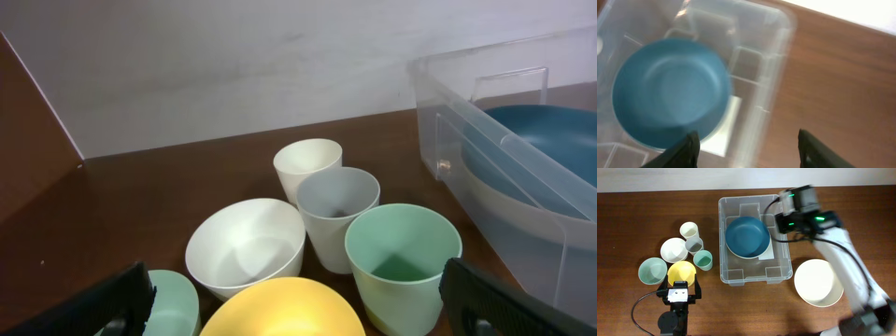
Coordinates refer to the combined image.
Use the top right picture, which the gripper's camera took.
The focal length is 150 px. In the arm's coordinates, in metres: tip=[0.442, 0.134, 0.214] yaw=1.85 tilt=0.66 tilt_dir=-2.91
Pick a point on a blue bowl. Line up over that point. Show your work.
Blue bowl: at (669, 100)
Spot straight below the gripper: (742, 125)
Error right in the image ≈ -0.147 m
Error up in the image ≈ 0.046 m
Image right, in the arm's axes = (cos(yaw), sin(yaw)) = (cos(1.85), sin(1.85)) = (-0.276, 0.961)
Image up, in the arm's axes = (-sin(yaw), cos(yaw)) = (-0.961, -0.276)
Move = error right * image right + error up * image up = -0.147 * (-0.276, 0.961) + 0.046 * (-0.961, -0.276) = (-0.004, -0.154) m
Target = tip + move = (0.442, 0.134) + (-0.004, -0.154) = (0.438, -0.020) m
Length of the move = sqrt((-0.004)^2 + (-0.154)^2) = 0.154 m
Lined up already (within 0.02 m)? 0.154 >= 0.02, so no
